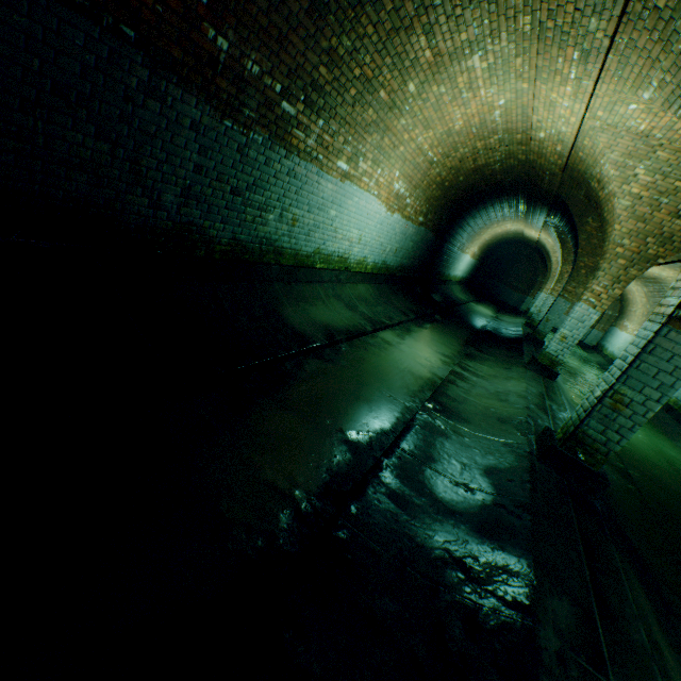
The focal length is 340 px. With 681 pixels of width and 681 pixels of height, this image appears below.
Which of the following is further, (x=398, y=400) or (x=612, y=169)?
(x=612, y=169)

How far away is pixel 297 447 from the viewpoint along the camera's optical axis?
305 centimetres

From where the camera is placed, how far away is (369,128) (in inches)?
214

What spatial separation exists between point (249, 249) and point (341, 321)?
2.12 metres

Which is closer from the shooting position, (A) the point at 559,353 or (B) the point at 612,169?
(B) the point at 612,169

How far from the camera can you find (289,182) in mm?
4801

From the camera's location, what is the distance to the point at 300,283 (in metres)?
6.09

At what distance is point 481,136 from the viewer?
7.45 m

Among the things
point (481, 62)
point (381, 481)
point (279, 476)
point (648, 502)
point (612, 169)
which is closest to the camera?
point (279, 476)

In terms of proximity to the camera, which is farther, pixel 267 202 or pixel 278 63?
pixel 267 202

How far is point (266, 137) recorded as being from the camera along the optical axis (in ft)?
13.3

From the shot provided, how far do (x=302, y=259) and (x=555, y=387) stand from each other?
6.16 meters

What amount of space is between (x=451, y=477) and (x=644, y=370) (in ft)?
7.04

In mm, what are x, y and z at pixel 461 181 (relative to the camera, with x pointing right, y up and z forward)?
(3469, 4570, 9781)

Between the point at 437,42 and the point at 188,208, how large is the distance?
12.9 feet

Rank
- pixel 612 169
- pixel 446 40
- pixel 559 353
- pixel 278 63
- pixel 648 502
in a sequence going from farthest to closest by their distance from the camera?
pixel 559 353 > pixel 612 169 > pixel 648 502 > pixel 446 40 > pixel 278 63

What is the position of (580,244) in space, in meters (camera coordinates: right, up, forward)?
(7.80, 3.13, 11.07)

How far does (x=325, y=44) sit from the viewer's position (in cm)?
382

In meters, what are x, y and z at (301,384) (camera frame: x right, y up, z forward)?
(-0.46, -0.52, 4.03)

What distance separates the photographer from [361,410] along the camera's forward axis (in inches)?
161

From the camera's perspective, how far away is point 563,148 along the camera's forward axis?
6.85 m

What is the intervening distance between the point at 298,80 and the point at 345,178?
1.97 meters

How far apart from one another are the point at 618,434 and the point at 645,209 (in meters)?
5.30
